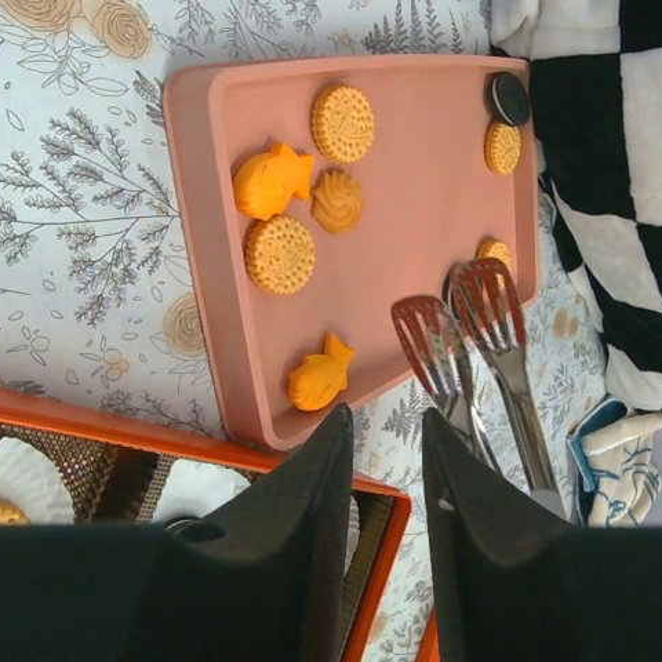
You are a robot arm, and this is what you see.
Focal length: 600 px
Input: Which direction, right or left, in the camera's frame, would you tell someone to slide the orange fish-shaped cookie at (275, 175) so it sits level with the gripper side to side?
Output: Right.
Input: Would the pink tray at (440, 206) sit on the left once the photo is rotated through 180 degrees?
Output: Yes.
Input: If the camera rolled a full turn around its lens axis, which side of the image would the pink tray at (440, 206) be on, right or left?
Output: Right.
